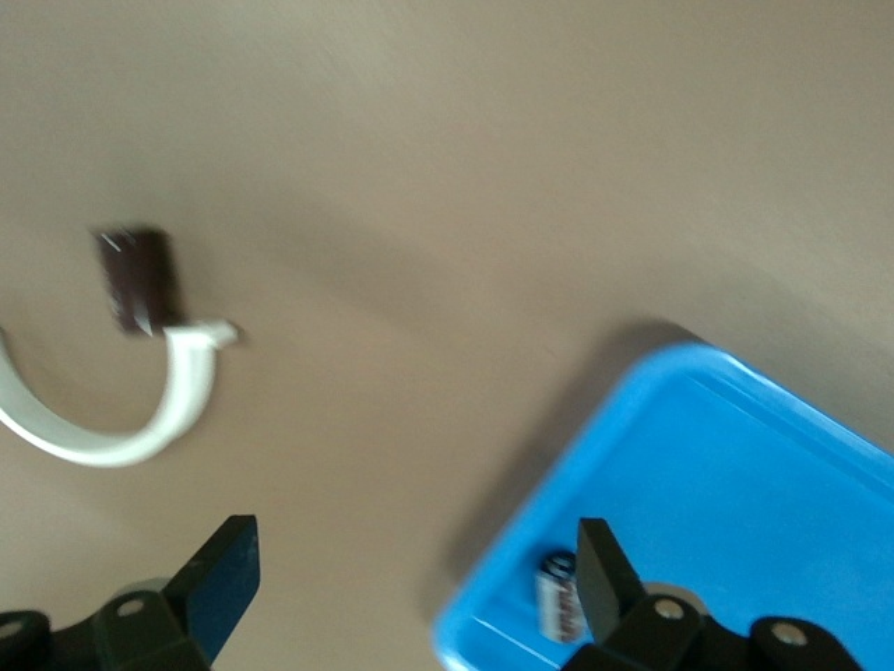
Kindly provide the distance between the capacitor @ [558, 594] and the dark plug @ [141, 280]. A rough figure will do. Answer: about 31 centimetres
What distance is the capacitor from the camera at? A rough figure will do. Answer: about 33 centimetres
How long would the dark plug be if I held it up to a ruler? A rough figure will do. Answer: about 6 centimetres
